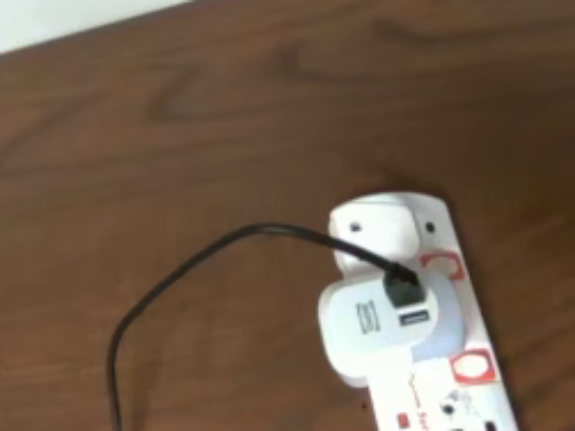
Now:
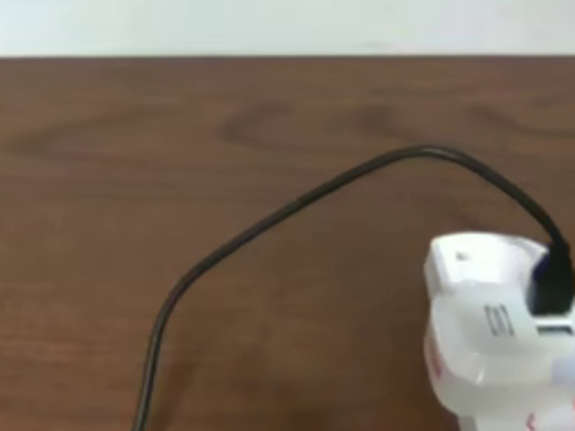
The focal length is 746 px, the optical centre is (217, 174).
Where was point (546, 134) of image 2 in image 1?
[446, 38]
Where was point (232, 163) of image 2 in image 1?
[163, 146]
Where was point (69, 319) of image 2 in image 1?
[56, 339]
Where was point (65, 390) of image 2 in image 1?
[65, 404]
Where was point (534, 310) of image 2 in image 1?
[396, 303]
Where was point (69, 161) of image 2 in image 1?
[25, 177]
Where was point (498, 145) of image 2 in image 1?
[400, 64]
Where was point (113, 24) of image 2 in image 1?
[27, 19]
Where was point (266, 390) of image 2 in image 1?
[216, 373]
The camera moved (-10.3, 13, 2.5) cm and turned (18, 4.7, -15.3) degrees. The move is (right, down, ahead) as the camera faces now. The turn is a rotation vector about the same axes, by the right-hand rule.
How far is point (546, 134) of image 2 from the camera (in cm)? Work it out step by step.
Same point in image 1: (446, 38)
Lens distortion: small
Corrected for the turn = (446, 38) rotated by (-18, -4.7, 15.3) degrees = (378, 328)
Disparity in y = 328 - 134 = 194 px
Pixels from centre = 328 - 174 = 154 px
Depth = (focal length * move down - pixels from centre * move ahead) / disparity = (746 * 13 - 154 * 2.5) / 194 = (9698 - 385) / 194 = 9313 / 194 = 48.0 cm
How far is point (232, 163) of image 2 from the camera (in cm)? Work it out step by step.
Same point in image 1: (163, 146)
Lens distortion: small
Corrected for the turn = (163, 146) rotated by (-18, -4.7, 15.3) degrees = (76, 361)
Disparity in y = 361 - 163 = 198 px
Pixels from centre = 361 - 174 = 187 px
Depth = (focal length * move down - pixels from centre * move ahead) / disparity = (746 * 13 - 187 * 2.5) / 198 = (9698 - 467.5) / 198 = 9230.5 / 198 = 46.6 cm
